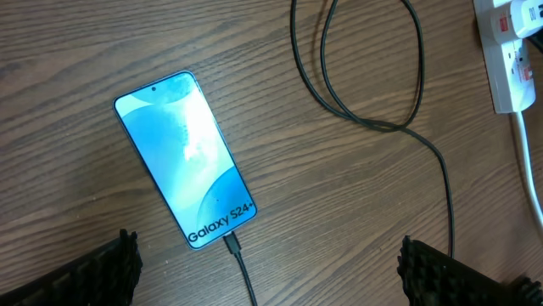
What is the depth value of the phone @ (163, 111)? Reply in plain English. It's 24.8 cm away.
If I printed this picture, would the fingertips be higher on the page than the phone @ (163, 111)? No.
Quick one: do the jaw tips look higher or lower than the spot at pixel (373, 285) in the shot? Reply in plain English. The jaw tips are higher in the shot.
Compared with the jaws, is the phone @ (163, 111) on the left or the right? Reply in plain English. left
